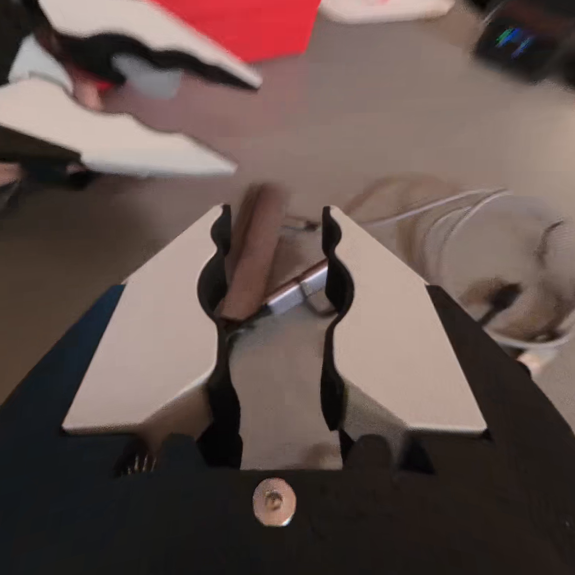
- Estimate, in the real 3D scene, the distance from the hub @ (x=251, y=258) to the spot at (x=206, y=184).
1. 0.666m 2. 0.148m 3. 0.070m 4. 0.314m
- 3
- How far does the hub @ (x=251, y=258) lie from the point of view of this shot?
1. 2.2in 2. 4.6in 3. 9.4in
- 3
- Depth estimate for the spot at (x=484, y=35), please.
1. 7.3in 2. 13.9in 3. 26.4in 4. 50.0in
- 2
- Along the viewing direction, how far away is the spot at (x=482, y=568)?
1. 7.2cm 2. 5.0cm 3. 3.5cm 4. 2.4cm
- 2
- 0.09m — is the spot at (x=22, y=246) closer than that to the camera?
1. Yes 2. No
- 2
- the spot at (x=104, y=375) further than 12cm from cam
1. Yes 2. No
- 2
